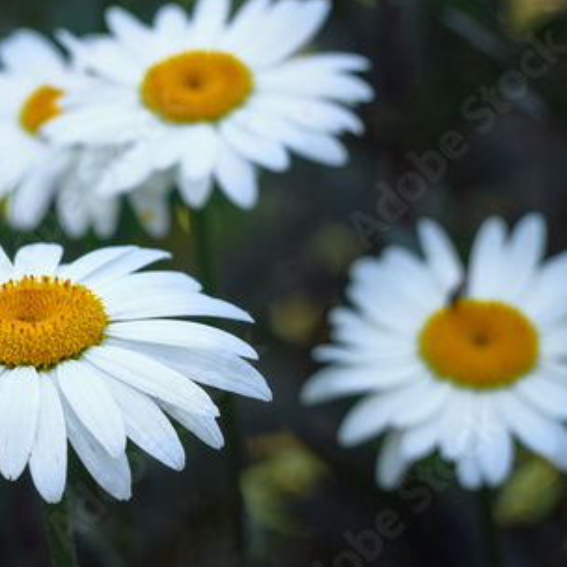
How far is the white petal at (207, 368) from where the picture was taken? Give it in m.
I'd estimate 0.253 meters.
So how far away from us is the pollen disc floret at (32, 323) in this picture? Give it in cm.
It's about 24.8 centimeters away.
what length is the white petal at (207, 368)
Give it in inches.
Around 1.0 inches, longest side.
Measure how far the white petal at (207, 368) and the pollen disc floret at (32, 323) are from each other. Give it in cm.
I get 2.9 centimeters.
